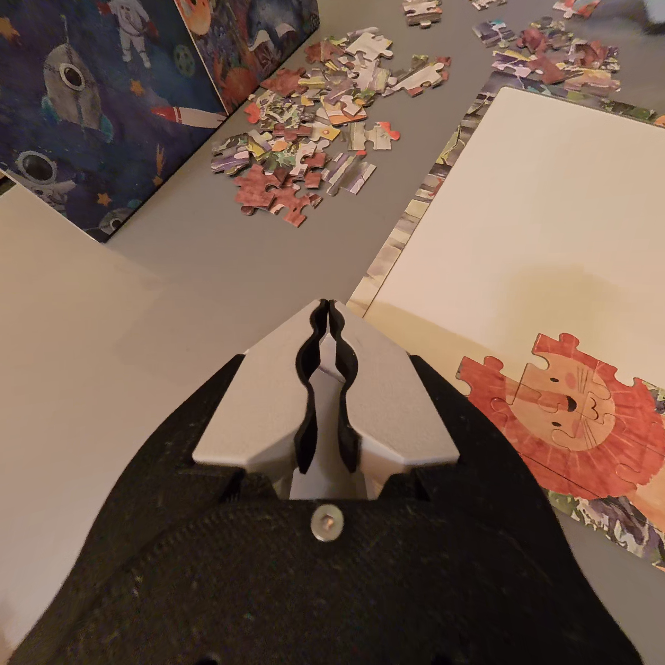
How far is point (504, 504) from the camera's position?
0.186ft

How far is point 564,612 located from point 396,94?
31.7 cm

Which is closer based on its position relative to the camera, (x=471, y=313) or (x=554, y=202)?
(x=471, y=313)

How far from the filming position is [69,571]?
13.4cm

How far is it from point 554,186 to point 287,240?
192mm

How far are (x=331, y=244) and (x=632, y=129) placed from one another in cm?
24.7

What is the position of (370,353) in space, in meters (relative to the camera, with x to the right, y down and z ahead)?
(0.013, 0.007, 0.097)

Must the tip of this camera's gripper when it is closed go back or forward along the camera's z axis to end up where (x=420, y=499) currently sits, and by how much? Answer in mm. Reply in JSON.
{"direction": "back", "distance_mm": 93}

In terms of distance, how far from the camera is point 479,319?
16.7cm

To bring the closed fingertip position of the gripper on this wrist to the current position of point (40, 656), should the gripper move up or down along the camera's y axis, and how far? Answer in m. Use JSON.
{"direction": "down", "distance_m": 0.060}

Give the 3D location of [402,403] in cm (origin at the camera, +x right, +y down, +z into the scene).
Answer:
(2.0, 2.0, 7.9)

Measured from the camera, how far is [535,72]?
241mm

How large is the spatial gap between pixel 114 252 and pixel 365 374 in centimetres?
21.0

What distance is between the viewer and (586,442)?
0.142 m

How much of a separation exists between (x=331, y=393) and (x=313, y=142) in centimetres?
19.9

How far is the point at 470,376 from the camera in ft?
0.513

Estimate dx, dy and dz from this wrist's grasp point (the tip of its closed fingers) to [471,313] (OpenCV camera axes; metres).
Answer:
(0.084, 0.003, 0.016)

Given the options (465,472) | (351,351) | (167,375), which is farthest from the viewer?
(167,375)

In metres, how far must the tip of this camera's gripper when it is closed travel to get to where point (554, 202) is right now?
0.176

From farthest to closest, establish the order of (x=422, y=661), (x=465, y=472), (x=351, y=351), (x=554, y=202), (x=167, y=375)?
(x=554, y=202) > (x=167, y=375) > (x=351, y=351) > (x=465, y=472) > (x=422, y=661)

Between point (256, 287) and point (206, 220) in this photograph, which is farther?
point (206, 220)

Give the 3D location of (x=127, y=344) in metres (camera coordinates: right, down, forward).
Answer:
(-0.127, 0.007, 0.173)

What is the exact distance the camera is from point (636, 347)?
0.157 m

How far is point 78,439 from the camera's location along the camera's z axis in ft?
0.508

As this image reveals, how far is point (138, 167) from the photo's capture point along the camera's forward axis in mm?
199

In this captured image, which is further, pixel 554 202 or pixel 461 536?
pixel 554 202

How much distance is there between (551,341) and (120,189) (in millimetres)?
296
